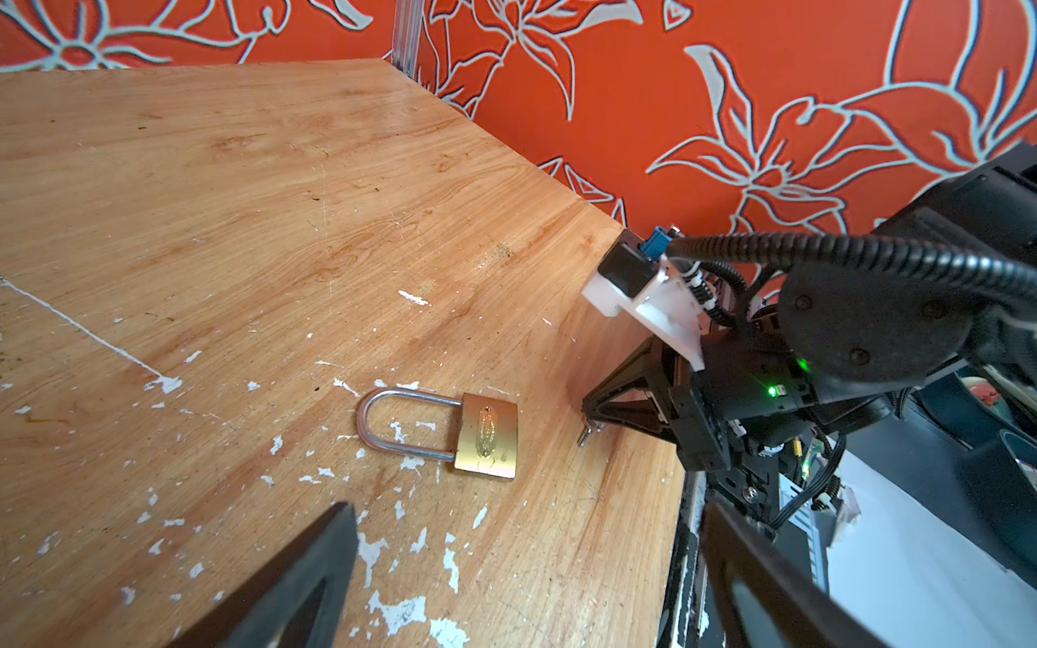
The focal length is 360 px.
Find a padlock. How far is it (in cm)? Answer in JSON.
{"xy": [487, 439], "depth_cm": 26.8}
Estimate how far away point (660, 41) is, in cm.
53.6
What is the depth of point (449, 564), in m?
0.225
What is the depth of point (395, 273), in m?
0.359
